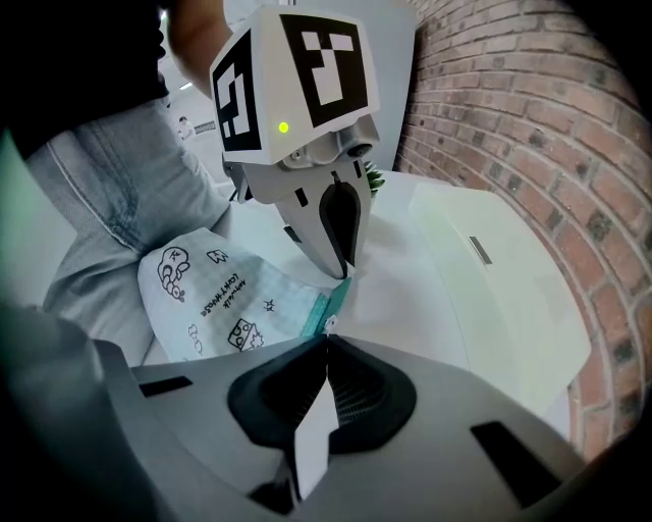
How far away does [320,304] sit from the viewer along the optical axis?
5.12 inches

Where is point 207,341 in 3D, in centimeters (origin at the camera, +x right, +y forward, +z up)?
(-9.0, 9.0, -6.1)

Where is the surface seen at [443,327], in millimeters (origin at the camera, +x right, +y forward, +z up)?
(122, 131, -71)

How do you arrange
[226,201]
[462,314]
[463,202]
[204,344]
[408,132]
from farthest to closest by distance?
[408,132]
[226,201]
[463,202]
[462,314]
[204,344]

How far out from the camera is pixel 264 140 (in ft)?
0.163

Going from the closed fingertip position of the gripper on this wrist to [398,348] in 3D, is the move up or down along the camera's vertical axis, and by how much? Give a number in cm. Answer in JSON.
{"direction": "down", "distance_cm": 2.8}

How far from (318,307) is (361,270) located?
75mm

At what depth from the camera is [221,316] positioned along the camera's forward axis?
104 millimetres

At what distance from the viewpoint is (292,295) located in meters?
0.144

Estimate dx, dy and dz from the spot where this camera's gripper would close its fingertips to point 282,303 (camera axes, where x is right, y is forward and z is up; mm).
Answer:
(-35, 30, 13)

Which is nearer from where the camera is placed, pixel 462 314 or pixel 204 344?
pixel 204 344

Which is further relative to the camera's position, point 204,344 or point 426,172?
point 426,172

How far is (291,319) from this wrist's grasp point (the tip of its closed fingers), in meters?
0.029

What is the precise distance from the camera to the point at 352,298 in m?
0.157

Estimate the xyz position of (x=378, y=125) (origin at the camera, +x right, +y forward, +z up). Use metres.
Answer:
(0.239, 0.566, 0.630)

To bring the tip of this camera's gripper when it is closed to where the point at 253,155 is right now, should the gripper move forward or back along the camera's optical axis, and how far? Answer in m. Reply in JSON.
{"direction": "back", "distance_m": 0.047}

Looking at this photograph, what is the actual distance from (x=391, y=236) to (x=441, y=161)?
1.659 ft

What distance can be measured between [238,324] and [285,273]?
0.077 meters

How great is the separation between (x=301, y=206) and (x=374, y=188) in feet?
0.458

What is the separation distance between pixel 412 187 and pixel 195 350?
18.84 inches

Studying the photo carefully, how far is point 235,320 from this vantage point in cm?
11.2

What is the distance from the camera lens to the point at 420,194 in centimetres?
21.7

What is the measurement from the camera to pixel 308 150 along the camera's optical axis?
0.080 metres

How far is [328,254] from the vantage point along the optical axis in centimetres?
13.6

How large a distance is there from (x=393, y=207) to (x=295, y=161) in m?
0.243

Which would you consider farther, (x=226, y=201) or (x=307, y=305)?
(x=226, y=201)

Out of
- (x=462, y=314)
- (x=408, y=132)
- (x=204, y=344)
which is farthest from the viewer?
(x=408, y=132)
